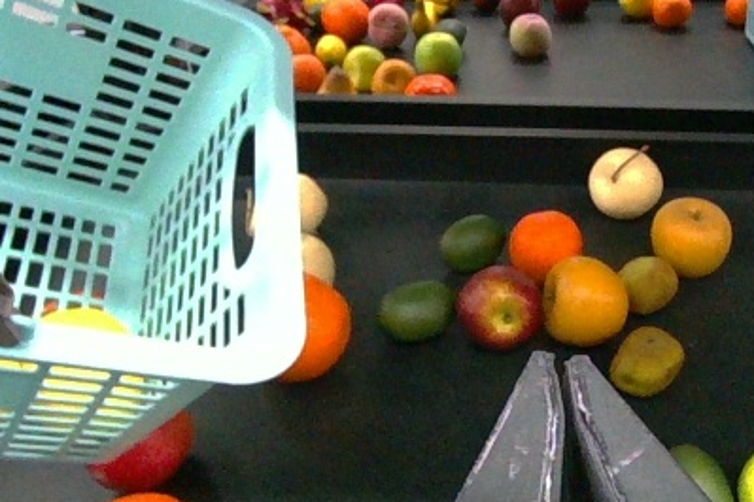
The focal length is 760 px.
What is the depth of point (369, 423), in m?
0.657
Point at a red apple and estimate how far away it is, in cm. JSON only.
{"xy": [499, 302], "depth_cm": 70.5}
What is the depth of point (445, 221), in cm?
94.1
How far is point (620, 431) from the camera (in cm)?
8.1
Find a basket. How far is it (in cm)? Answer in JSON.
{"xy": [84, 99], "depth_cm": 53.7}
